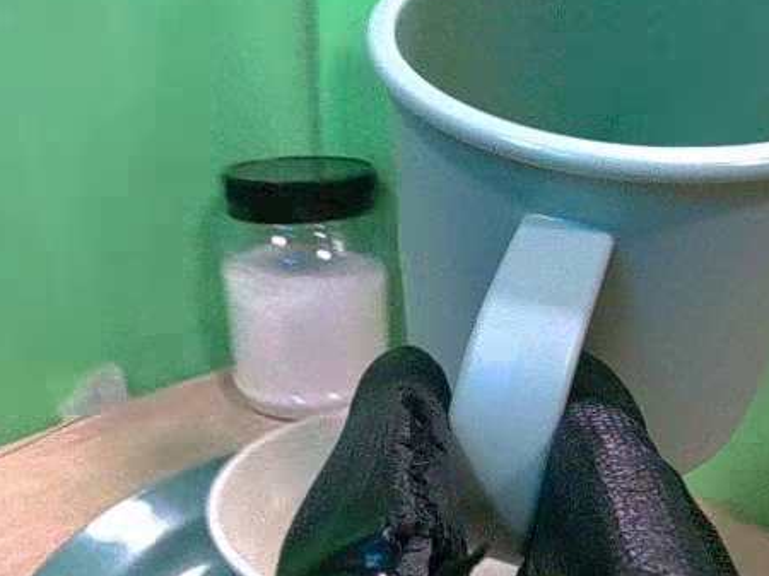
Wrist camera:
Hey, how wide's the mug handle at (x=510, y=373)? Round it.

Maybe 0.01 meters.

Length of the mug handle at (x=510, y=373)? Round it.

close to 0.03 meters

What depth would a depth sensor at the camera report for the mug handle at (x=510, y=373)? Round it.

It's roughly 0.07 meters from the lens.

